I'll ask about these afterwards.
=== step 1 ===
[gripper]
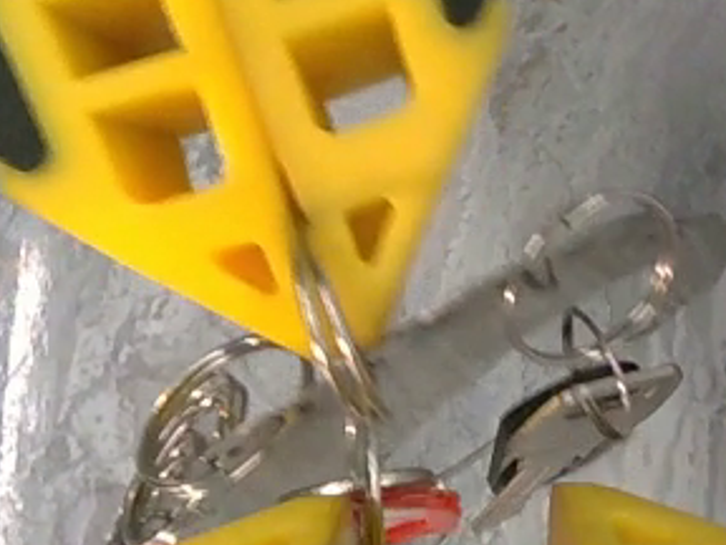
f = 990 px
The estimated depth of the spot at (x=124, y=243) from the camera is 9.5 centimetres.
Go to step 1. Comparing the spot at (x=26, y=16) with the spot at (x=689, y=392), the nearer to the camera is the spot at (x=26, y=16).
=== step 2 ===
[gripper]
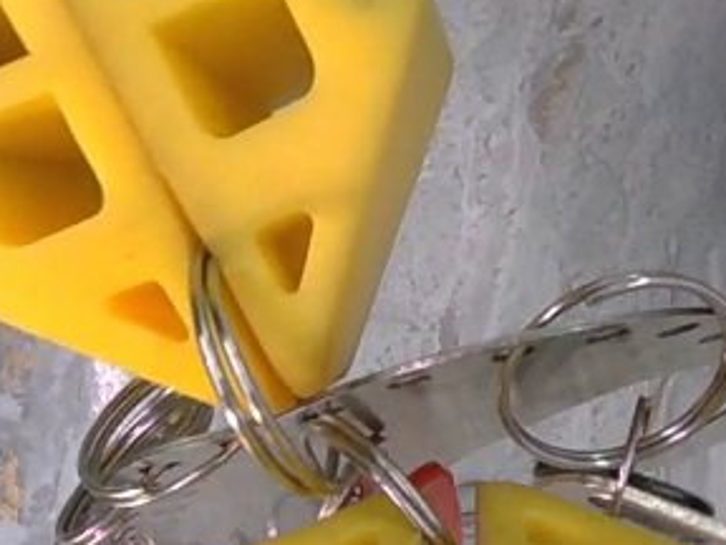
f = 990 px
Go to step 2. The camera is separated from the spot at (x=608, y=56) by 28.8 centimetres.
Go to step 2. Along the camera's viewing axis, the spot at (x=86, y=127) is 7.6 centimetres out.
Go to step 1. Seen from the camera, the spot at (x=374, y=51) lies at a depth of 9.6 centimetres.
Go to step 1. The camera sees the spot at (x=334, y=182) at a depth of 9.4 centimetres.
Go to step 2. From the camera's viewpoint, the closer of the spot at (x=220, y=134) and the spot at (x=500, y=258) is the spot at (x=220, y=134).
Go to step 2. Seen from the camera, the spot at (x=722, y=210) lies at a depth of 26.5 centimetres.
